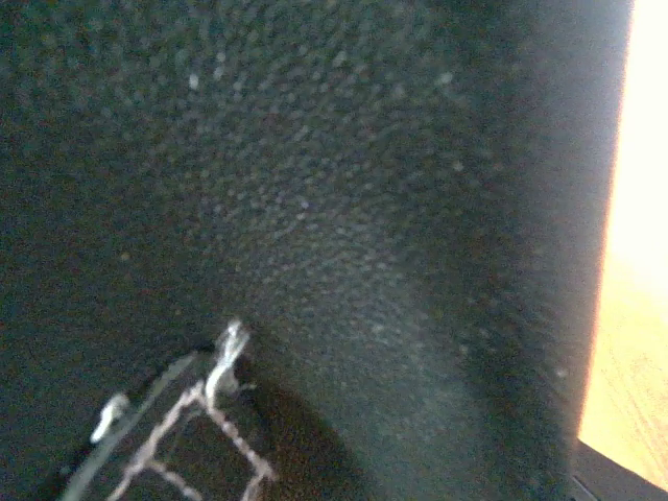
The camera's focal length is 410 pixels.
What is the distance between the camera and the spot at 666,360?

~12.4 in

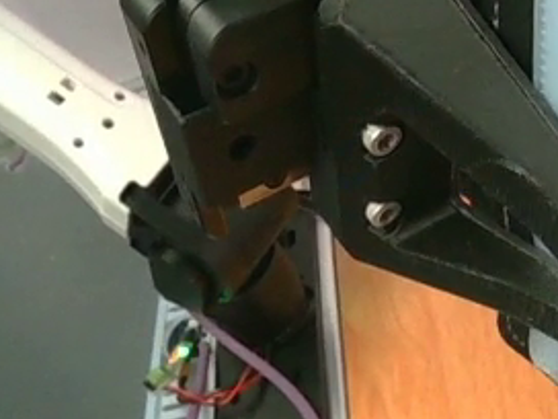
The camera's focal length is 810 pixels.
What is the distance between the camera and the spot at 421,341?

~18.8 in

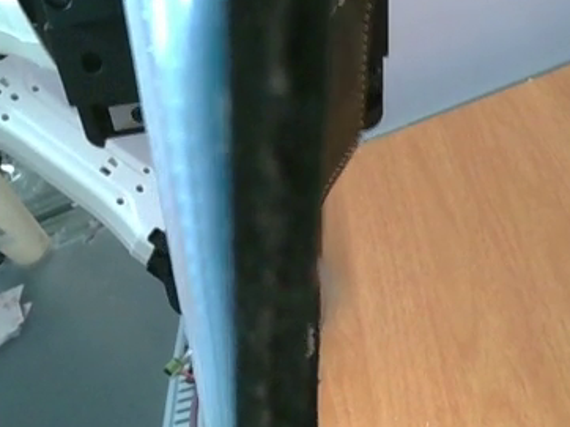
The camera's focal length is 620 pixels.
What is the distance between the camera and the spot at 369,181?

~26.5 in

